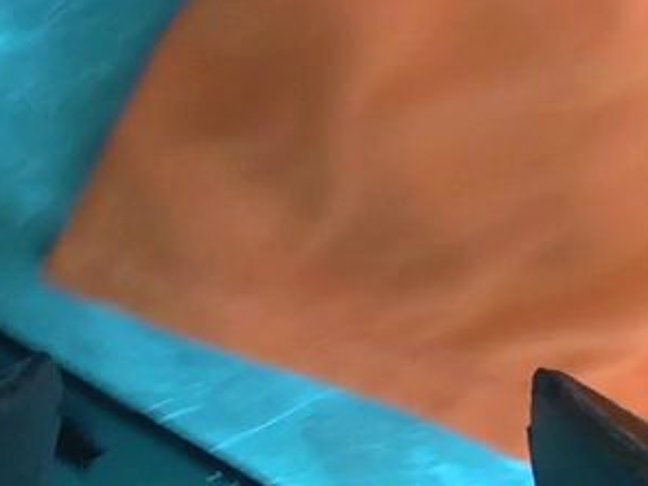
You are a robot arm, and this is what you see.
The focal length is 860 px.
Estimate, in the real 3D scene, the distance from the spot at pixel (x=44, y=333) to the spot at pixel (x=305, y=224). Report lengths in mm.
~62 millimetres.
Which is closest to the camera between the spot at pixel (x=517, y=362) and the spot at pixel (x=53, y=425)?
The spot at pixel (x=53, y=425).
The spot at pixel (x=305, y=224) is how far from the camera (mm)?
~168 millimetres.
Next, the distance between the spot at pixel (x=230, y=114) and the spot at pixel (x=53, y=425). Report lengths in mm.
~62 millimetres.
How much farther from the camera is the spot at pixel (x=281, y=467) than the spot at pixel (x=316, y=276) (mm)?
~44 millimetres.
In this picture, how far from the camera is the spot at pixel (x=230, y=114) (mm)?
~150 millimetres.
Give me the depth of the spot at pixel (x=44, y=333). Report lengths in mm.
~182 millimetres.
The spot at pixel (x=316, y=276) is how far from the spot at pixel (x=281, y=467) (mm)?
~69 millimetres.
